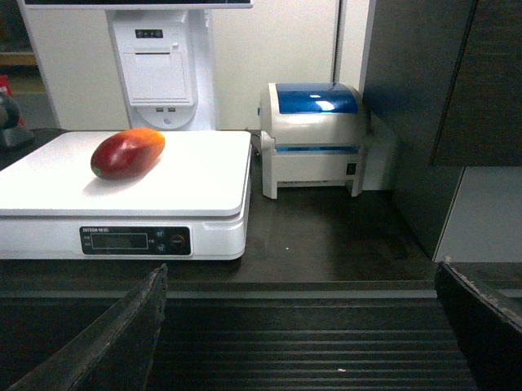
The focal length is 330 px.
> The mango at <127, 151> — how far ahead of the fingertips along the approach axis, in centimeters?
30.3
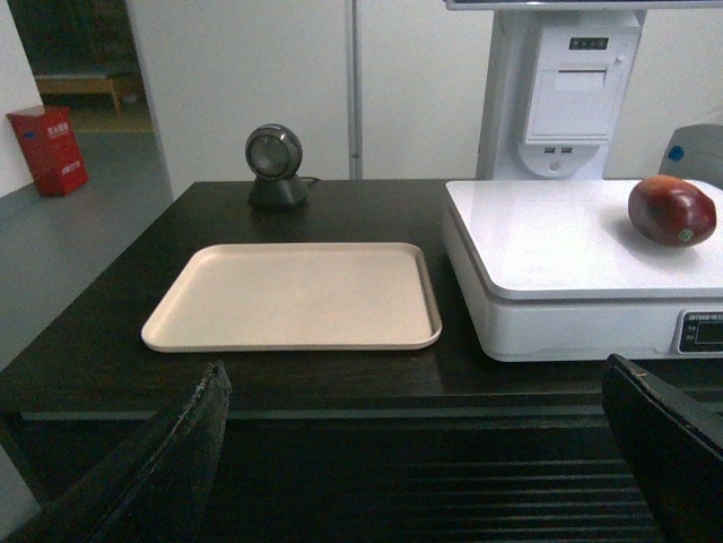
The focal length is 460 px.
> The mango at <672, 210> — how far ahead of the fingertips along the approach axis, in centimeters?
30.0
